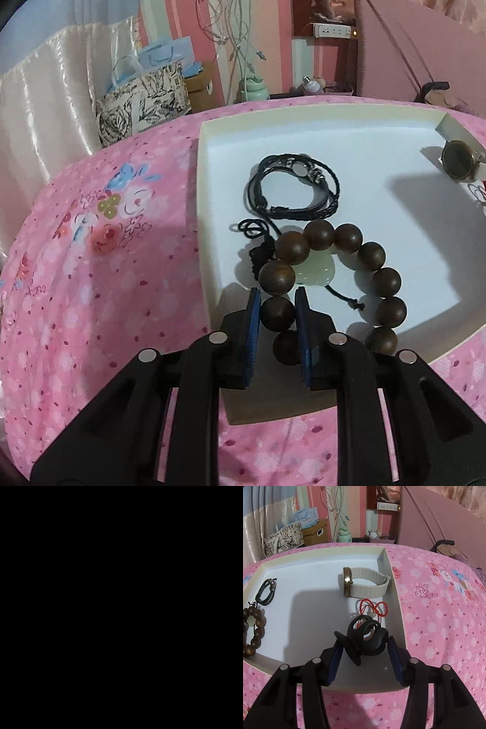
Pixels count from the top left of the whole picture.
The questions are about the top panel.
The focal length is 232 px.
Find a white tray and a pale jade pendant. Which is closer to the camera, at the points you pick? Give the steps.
White tray: pixel (370, 123), depth ≈ 23.7 cm
Pale jade pendant: pixel (314, 271), depth ≈ 14.2 cm
Comparison: 14.2 < 23.7
Answer: pale jade pendant
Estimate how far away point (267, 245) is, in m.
0.144
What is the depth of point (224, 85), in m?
0.765
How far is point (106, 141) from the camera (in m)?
0.419
